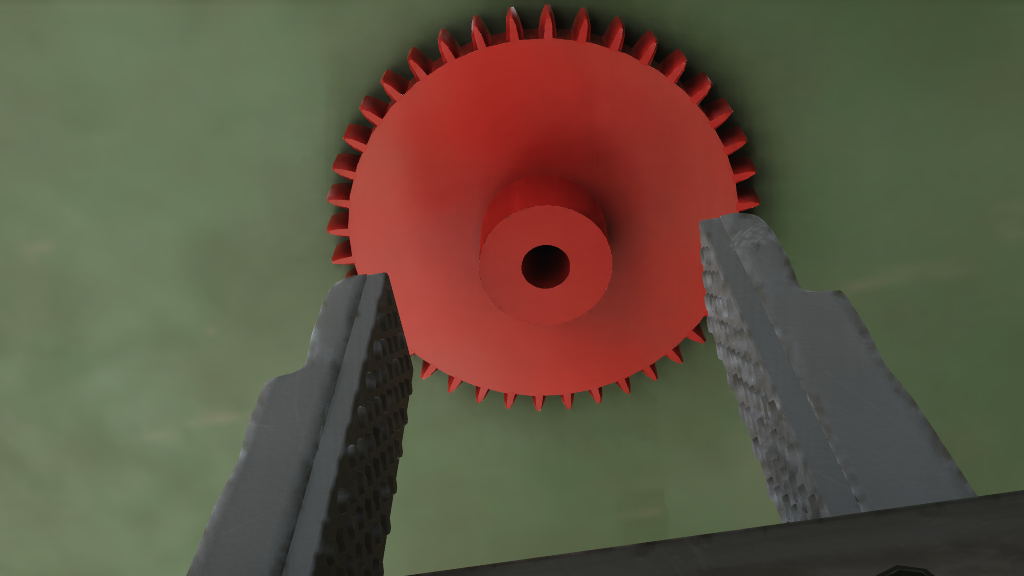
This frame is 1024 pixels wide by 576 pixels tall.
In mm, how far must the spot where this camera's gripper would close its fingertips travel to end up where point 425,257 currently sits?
36

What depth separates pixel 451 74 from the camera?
0.17m

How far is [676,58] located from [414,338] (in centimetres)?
7.5

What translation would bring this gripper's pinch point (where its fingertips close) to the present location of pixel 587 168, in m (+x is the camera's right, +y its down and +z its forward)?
(0.008, -0.024, 0.018)

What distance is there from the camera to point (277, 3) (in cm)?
17.6

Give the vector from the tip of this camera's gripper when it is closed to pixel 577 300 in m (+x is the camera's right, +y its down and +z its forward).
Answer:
(0.005, 0.001, 0.015)

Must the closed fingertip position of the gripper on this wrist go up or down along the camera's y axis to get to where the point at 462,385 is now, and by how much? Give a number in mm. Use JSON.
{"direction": "down", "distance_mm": 20}

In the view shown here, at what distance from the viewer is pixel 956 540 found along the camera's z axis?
7.1cm

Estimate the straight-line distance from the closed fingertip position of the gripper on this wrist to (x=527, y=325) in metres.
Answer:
0.03

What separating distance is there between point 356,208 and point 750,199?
7.5cm

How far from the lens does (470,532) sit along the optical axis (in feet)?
0.77

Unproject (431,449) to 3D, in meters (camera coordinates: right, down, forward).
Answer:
(-0.018, 0.037, 0.222)

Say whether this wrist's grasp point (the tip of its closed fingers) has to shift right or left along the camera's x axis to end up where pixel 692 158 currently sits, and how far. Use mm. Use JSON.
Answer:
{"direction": "right", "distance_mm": 27}

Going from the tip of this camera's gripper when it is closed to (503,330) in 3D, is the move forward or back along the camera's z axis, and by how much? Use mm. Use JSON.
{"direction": "forward", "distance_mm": 34}

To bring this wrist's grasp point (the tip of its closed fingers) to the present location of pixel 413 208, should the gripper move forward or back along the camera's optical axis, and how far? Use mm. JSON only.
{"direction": "forward", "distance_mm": 22}

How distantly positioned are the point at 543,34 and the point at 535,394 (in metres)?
0.07

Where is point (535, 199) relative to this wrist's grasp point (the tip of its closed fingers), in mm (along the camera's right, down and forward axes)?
(-2, -17, 9)

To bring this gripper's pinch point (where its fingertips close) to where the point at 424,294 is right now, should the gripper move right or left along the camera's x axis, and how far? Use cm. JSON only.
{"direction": "left", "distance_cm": 2.4}

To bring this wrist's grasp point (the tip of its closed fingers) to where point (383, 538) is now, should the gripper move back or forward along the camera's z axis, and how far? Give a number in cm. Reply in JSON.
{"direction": "back", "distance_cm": 3.6}

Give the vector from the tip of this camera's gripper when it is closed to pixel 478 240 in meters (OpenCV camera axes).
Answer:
(-0.013, -0.011, 0.025)
